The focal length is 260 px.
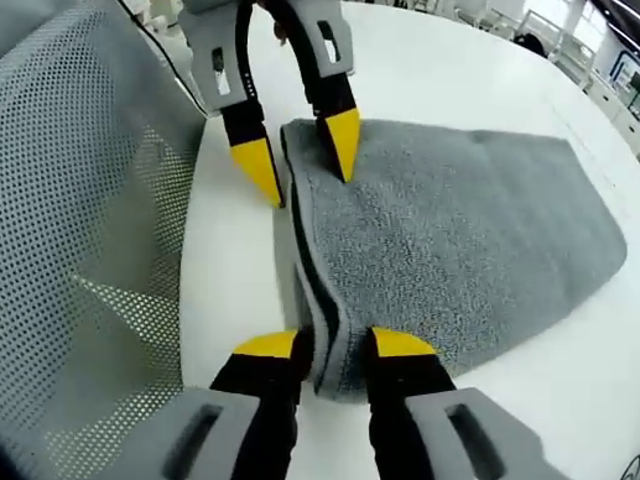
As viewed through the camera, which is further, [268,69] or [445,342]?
[268,69]

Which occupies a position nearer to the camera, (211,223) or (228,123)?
(228,123)

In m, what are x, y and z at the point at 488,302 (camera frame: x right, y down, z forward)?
(0.094, 0.038, 0.122)

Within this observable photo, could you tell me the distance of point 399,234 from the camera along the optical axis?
14.1cm

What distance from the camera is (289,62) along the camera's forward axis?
0.26 metres

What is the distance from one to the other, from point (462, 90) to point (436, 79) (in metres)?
0.04

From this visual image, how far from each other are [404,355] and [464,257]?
79mm

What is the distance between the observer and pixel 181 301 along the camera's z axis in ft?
0.44

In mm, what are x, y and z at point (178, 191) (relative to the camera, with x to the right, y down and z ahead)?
(-102, -33, 166)

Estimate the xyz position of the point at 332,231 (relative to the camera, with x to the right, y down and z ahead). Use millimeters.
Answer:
(7, -4, 141)

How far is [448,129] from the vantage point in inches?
7.42

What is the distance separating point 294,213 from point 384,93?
18.1 cm

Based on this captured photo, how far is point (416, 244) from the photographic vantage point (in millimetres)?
138

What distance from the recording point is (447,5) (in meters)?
1.83

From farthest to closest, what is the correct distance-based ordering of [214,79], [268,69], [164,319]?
[268,69] → [164,319] → [214,79]

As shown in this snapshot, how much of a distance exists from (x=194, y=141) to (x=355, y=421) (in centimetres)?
22.8

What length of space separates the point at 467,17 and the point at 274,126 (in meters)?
3.56

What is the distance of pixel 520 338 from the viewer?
113mm

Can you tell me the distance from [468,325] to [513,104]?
0.35 metres

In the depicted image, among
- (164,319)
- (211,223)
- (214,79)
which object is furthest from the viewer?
(211,223)

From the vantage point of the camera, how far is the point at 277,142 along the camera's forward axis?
0.627ft

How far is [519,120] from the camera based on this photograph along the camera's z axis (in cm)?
24.7

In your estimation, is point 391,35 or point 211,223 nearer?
point 211,223
